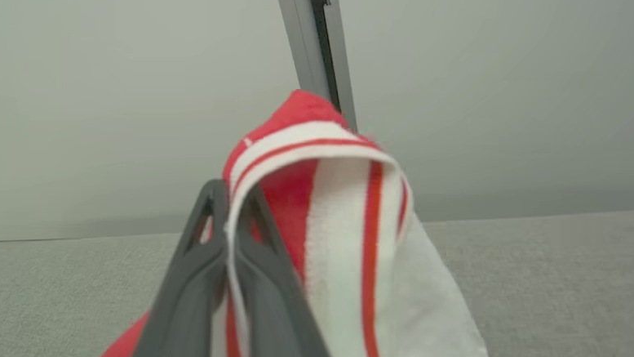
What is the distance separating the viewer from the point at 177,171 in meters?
0.656

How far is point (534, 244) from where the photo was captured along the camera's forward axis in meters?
0.317

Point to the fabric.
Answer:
(336,207)

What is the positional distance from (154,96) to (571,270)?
0.516m

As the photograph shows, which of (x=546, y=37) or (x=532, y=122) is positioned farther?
(x=532, y=122)

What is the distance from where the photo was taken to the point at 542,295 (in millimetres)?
283

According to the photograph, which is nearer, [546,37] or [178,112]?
[546,37]

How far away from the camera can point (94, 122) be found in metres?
0.601

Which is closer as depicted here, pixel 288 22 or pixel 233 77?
pixel 288 22

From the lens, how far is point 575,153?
22.29 inches

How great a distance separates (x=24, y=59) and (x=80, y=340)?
0.468m

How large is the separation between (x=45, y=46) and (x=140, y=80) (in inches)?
5.99

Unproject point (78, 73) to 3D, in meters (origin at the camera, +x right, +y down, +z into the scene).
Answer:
(-0.355, -0.159, 0.542)

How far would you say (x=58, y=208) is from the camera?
0.759 meters

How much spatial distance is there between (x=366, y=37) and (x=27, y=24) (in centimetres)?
47.0

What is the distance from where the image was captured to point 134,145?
624mm

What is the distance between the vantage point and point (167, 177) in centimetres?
66.6

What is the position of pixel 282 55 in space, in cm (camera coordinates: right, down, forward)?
(-4.4, -15.7, 51.0)
